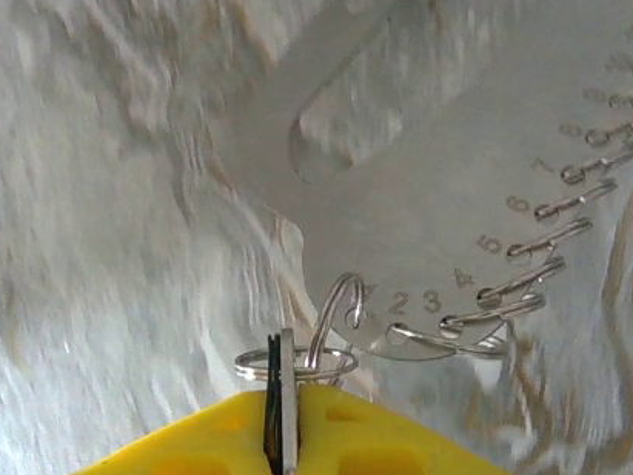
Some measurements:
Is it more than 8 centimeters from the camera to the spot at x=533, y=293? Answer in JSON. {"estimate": true}
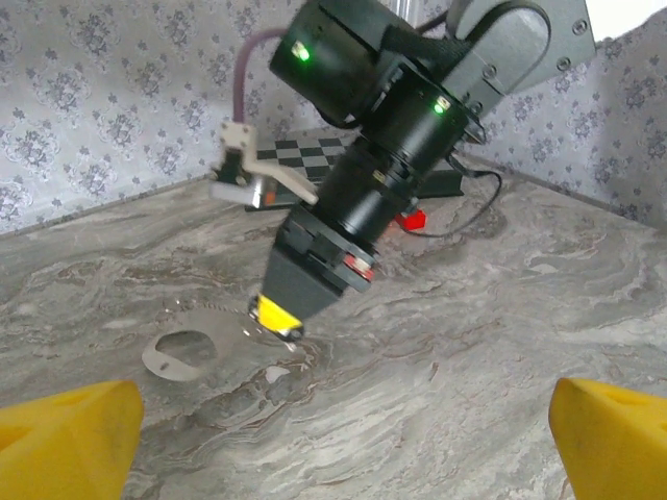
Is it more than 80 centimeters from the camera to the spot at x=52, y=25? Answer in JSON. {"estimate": false}
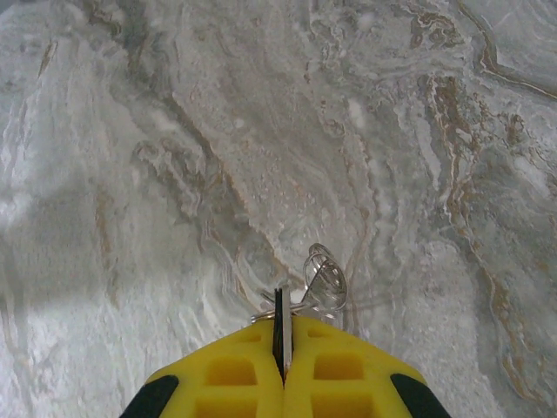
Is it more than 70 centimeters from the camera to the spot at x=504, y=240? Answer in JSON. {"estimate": false}
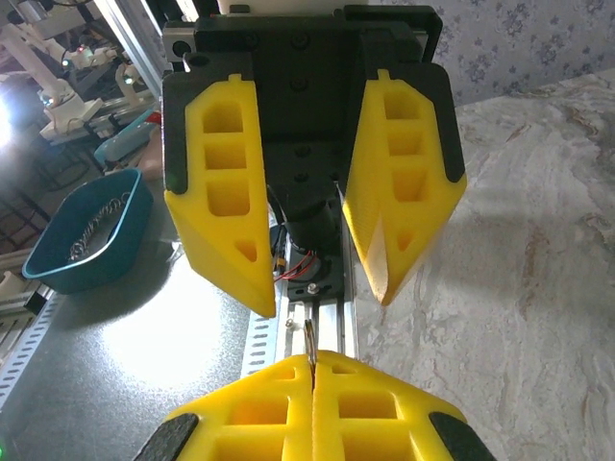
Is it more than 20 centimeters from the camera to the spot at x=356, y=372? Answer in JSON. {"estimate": false}
